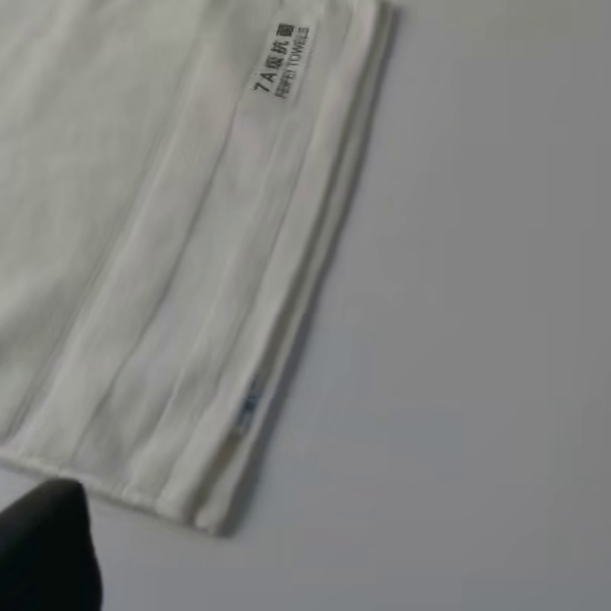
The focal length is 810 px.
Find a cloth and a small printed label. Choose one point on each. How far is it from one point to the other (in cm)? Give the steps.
Cloth: at (157, 126), depth ≈ 45.7 cm
Small printed label: at (280, 69), depth ≈ 47.1 cm
Difference in the image plane ≈ 7.7 cm
Depth difference = 47.1 - 45.7 = 1.4 cm
Distance = √(difference in the image plane² + depth difference²) = √(7.7² + 1.4²) = 7.8 cm
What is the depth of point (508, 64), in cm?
46.7
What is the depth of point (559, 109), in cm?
45.2
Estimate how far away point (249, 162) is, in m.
0.445
